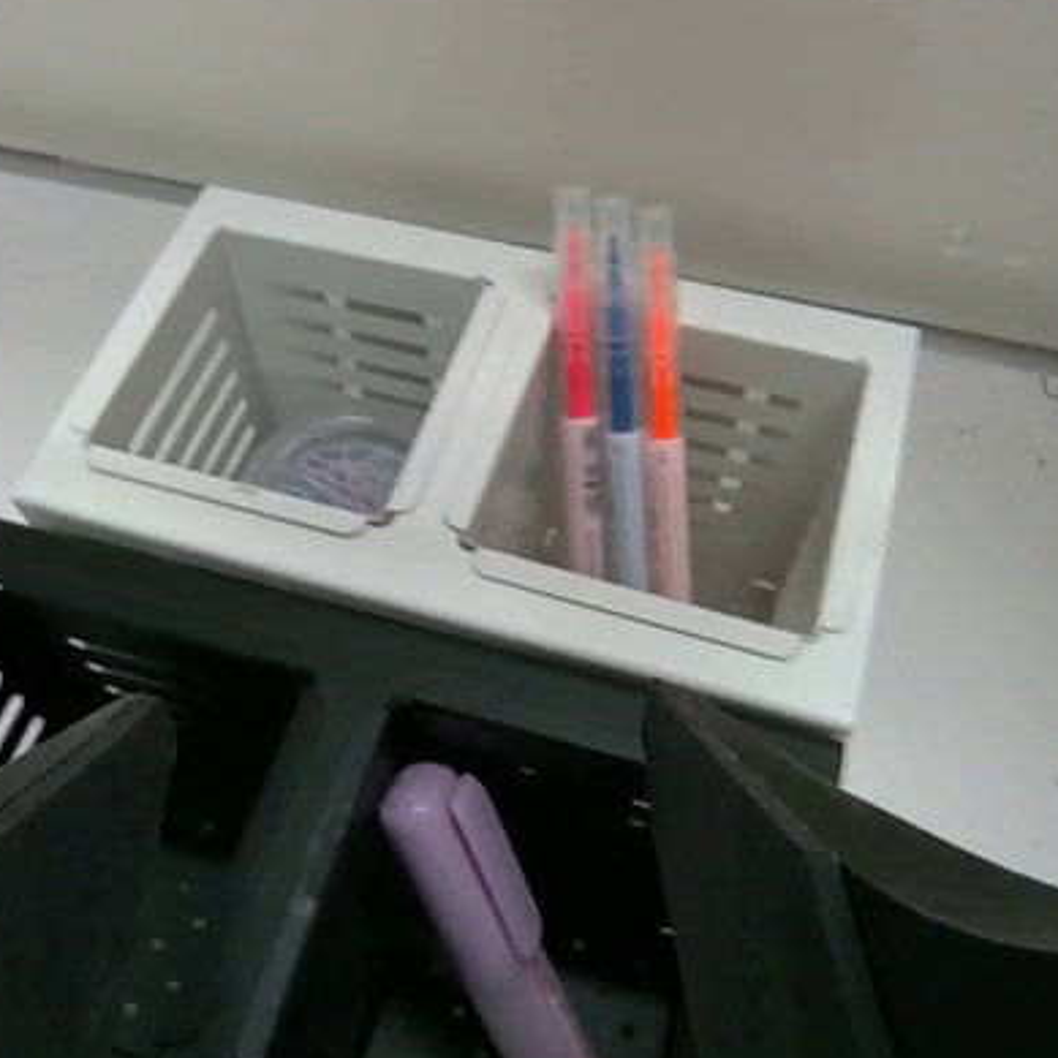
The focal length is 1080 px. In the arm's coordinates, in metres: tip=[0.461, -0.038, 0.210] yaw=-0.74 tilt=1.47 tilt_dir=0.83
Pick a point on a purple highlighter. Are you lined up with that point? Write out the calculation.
Purple highlighter: pixel (441, 820)
Spot straight below the gripper: (426, 868)
Offset right in the picture ≈ 0.002 m
Offset up in the picture ≈ 0.008 m
Picture right, in the arm's axes = (cos(yaw), sin(yaw)) = (cos(-0.74), sin(-0.74)) = (0.738, -0.674)
Picture up, in the arm's axes = (-sin(yaw), cos(yaw)) = (0.674, 0.738)
Move = offset right × picture right + offset up × picture up = 0.002 × (0.738, -0.674) + 0.008 × (0.674, 0.738) = (0.007, 0.005) m
Goal = tip + move = (0.461, -0.038) + (0.007, 0.005) = (0.468, -0.033) m
Length of the move = √(0.007² + 0.005²) = 0.009 m
Lined up (within 0.02 m)? 0.009 < 0.02, so yes
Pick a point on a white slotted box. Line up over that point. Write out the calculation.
White slotted box: pixel (284, 311)
Spot straight below the gripper: (426, 868)
Offset right in the picture ≈ -0.040 m
Offset up in the picture ≈ 0.158 m
Picture right, in the arm's axes = (cos(yaw), sin(yaw)) = (cos(-0.74), sin(-0.74)) = (0.738, -0.674)
Picture up, in the arm's axes = (-sin(yaw), cos(yaw)) = (0.674, 0.738)
Move = offset right × picture right + offset up × picture up = -0.040 × (0.738, -0.674) + 0.158 × (0.674, 0.738) = (0.077, 0.144) m
Goal = tip + move = (0.461, -0.038) + (0.077, 0.144) = (0.538, 0.106) m
Length of the move = √(0.077² + 0.144²) = 0.163 m
Already lined up (within 0.02 m)? 0.163 ≥ 0.02, so no
